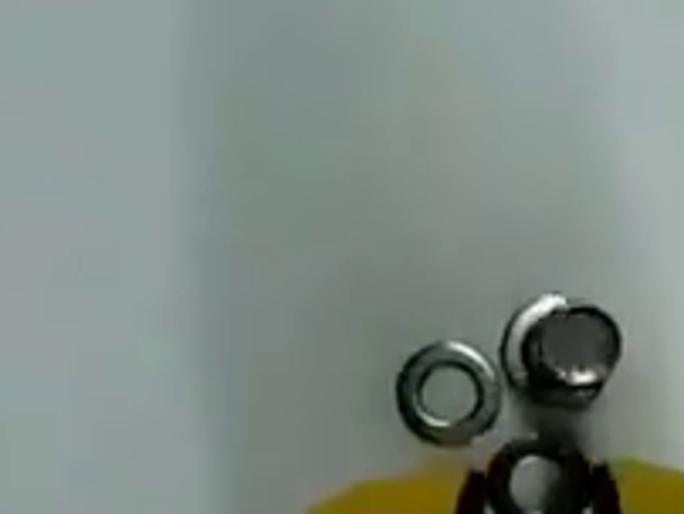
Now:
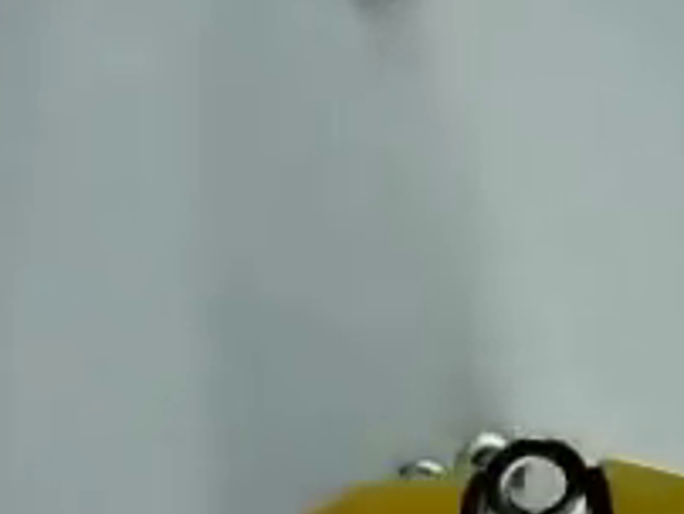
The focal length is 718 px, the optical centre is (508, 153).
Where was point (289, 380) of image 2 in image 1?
[253, 223]
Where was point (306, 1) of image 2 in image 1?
out of view
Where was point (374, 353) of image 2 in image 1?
[378, 177]
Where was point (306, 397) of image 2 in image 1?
[277, 247]
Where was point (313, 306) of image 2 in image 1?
[292, 113]
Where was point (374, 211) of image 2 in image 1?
out of view
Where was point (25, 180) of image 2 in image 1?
out of view
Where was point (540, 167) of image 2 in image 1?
out of view
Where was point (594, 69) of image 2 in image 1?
out of view
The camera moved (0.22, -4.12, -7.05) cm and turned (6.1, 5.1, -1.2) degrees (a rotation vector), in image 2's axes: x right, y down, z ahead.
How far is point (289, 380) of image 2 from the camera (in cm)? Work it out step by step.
Match in image 1: (253, 223)
Lens distortion: too large to triangulate
Depth ~ 20.1 cm
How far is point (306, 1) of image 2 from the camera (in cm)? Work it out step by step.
Match in image 1: out of view, so can't triangulate
Depth ~ 25.5 cm
